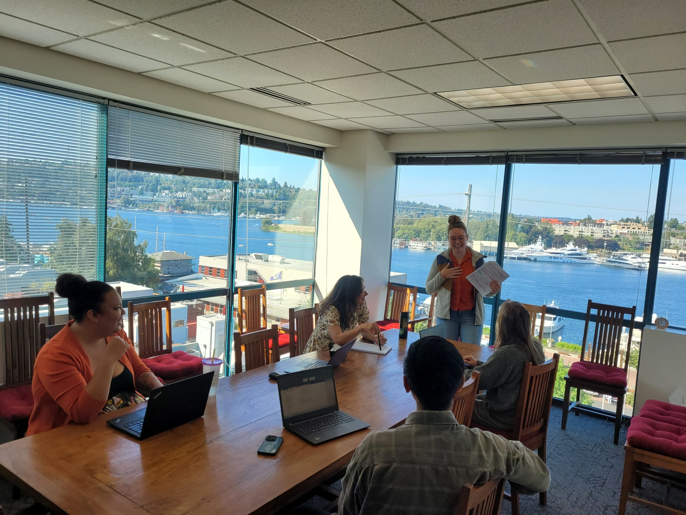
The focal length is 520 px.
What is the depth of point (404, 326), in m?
3.994
